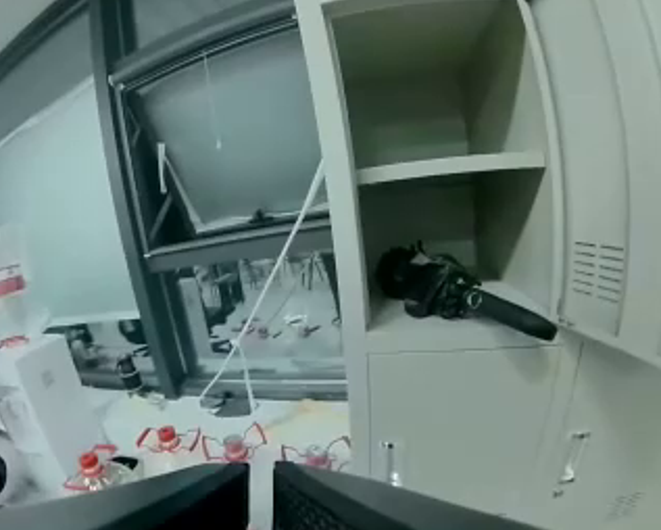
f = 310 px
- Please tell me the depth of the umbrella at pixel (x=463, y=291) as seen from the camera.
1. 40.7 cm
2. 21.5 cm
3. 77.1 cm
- 1.
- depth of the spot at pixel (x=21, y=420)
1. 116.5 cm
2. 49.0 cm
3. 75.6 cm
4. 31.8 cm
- 3.
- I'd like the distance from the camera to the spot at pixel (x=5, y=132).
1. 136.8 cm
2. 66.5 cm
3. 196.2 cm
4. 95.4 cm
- 1.
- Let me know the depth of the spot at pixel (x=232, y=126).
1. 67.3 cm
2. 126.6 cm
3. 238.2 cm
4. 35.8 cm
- 2.
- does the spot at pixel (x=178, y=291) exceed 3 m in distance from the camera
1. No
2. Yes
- 1.
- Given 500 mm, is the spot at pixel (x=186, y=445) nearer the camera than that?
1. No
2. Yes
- 1.
